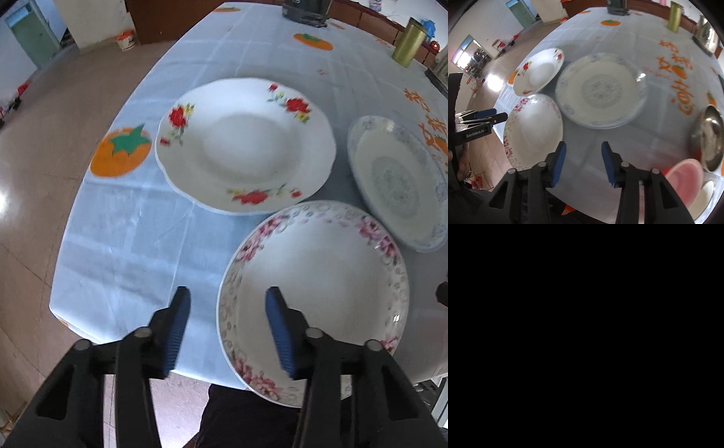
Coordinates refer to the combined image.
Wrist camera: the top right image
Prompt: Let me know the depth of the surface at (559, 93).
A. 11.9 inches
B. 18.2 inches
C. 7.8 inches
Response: C

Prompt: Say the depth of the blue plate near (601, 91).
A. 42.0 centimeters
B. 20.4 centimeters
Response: B

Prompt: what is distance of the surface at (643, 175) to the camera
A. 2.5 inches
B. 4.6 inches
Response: A

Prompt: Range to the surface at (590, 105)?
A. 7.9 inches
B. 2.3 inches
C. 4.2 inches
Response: A

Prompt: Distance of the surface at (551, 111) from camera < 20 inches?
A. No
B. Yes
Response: B

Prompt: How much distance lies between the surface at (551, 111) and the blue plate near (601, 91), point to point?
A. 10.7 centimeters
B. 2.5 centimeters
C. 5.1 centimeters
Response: A

